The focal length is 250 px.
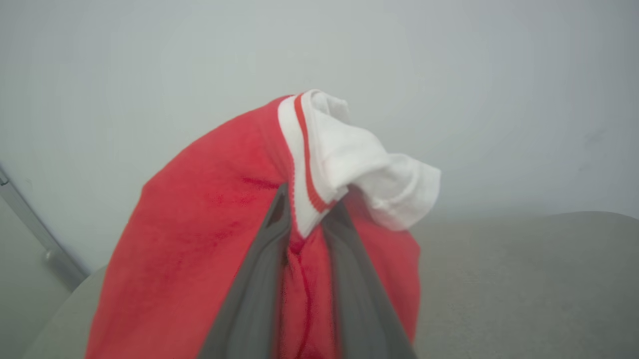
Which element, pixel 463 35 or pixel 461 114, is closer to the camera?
pixel 463 35

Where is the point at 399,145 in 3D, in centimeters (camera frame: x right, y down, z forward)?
(17.8, -5.8, 53.7)

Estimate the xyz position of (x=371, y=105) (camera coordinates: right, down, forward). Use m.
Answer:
(0.107, -0.132, 0.492)

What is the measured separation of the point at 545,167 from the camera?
0.610 m

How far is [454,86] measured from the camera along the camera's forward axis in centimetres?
48.9

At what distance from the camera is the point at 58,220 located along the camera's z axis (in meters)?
0.570

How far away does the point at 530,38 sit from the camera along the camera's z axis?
0.460m

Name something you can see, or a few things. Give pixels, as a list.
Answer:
- garment [199,225]
- metal strip [29,220]

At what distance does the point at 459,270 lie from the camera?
37.0cm

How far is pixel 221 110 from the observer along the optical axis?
47.1cm

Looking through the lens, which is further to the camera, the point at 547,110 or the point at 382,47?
the point at 547,110

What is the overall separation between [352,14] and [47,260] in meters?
0.902

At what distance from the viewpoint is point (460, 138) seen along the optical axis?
54.6cm

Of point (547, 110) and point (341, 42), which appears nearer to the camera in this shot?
point (341, 42)

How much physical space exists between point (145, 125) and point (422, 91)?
55.1 cm

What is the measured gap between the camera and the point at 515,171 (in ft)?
1.992

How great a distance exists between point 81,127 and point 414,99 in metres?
0.662

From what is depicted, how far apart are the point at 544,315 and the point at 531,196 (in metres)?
0.472
